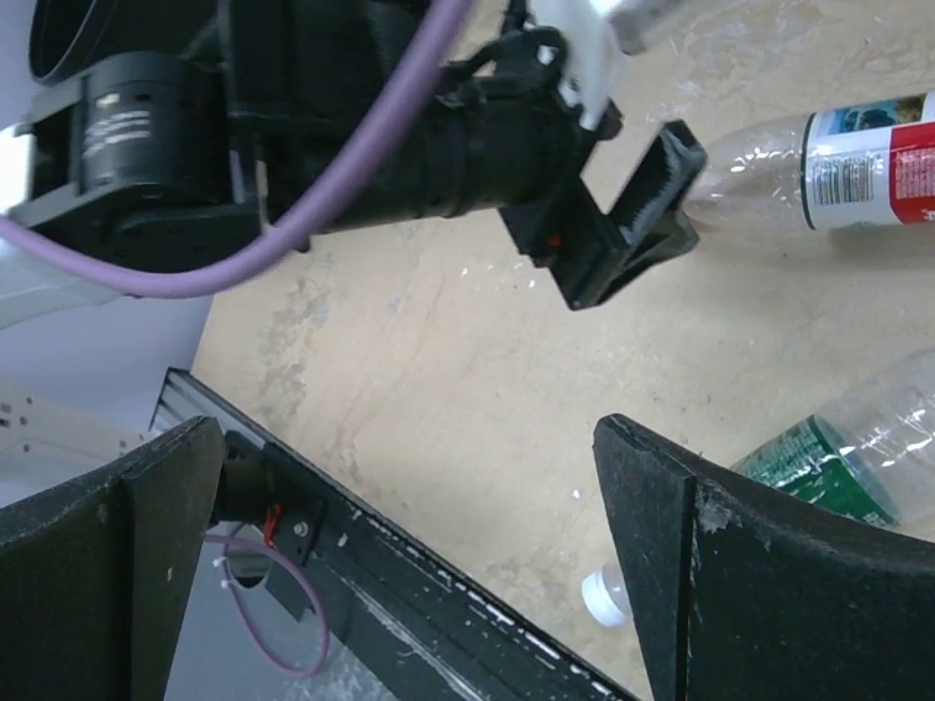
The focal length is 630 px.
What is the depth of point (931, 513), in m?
0.28
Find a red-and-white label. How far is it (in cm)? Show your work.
Pixel: (910, 156)
Endpoints: (910, 97), (917, 221)
Span in the image = √((917 - 910)² + (221 - 97)²) = 124 px
True span ≈ 5.8 cm
Depth = focal length · true span / span in the image = 630 · 5.8 / 124 = 29.5 cm
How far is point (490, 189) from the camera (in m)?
0.26
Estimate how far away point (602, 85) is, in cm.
22.8
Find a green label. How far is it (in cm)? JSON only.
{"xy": [795, 463], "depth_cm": 29.8}
